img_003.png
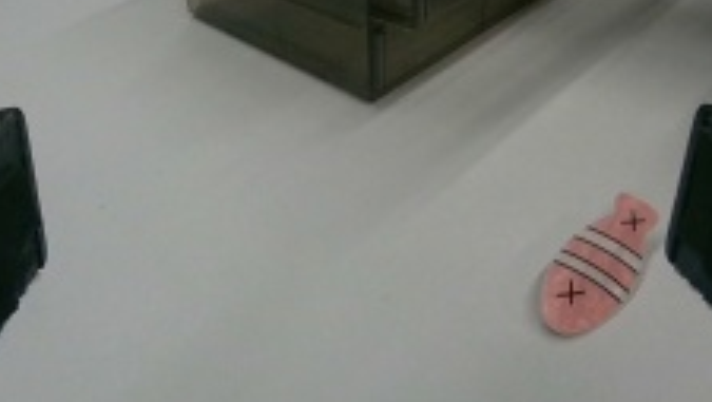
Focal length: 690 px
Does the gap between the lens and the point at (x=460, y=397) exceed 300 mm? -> Nope.
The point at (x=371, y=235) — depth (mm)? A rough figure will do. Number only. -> 238
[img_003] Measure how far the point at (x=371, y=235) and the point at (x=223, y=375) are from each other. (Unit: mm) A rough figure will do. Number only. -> 70
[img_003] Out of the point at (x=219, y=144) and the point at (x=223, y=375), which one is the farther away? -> point at (x=219, y=144)
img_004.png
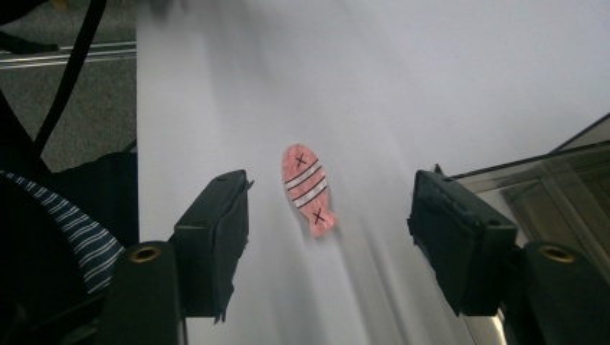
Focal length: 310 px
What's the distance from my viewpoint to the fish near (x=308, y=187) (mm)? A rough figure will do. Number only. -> 168
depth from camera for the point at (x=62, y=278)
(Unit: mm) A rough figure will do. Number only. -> 188
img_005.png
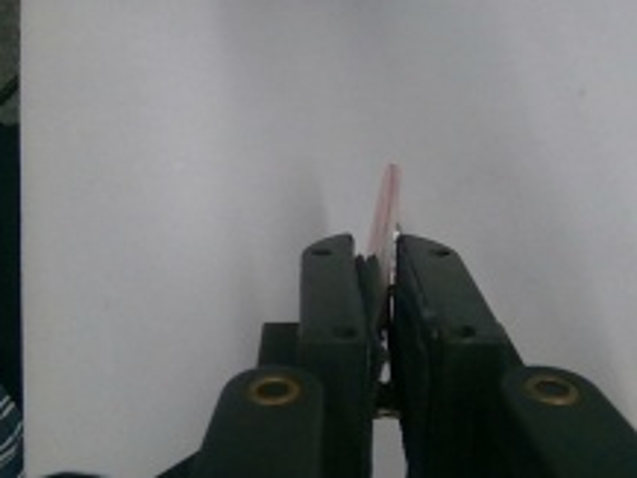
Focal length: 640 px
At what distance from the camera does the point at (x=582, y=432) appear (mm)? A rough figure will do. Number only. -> 60
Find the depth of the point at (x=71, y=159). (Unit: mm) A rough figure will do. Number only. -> 137
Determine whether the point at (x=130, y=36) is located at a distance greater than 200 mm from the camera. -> Nope.
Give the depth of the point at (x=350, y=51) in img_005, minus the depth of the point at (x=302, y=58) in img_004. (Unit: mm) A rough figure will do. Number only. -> -74
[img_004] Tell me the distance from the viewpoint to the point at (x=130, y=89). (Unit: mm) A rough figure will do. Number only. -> 1011
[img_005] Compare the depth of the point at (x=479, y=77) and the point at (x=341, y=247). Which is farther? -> point at (x=479, y=77)
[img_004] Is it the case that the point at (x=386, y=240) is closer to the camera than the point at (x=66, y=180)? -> Yep.
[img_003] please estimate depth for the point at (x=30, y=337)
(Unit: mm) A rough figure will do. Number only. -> 209
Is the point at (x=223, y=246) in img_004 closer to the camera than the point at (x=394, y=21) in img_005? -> Yep.
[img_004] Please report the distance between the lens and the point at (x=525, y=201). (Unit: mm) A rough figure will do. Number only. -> 173
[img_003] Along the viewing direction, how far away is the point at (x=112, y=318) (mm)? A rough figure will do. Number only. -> 214
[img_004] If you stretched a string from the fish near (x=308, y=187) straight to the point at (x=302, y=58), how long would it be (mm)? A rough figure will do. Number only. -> 108
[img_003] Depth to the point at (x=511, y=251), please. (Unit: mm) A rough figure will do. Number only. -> 231
